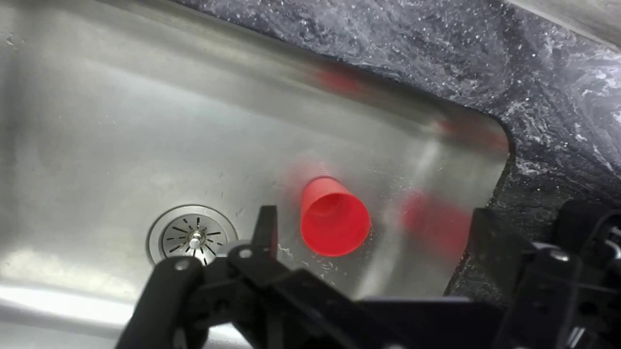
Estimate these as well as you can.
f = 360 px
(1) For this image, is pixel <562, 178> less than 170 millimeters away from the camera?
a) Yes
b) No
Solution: b) No
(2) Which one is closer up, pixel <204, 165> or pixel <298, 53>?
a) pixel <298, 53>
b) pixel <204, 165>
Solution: a) pixel <298, 53>
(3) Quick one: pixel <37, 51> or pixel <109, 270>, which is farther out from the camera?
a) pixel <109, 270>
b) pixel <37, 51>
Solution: a) pixel <109, 270>
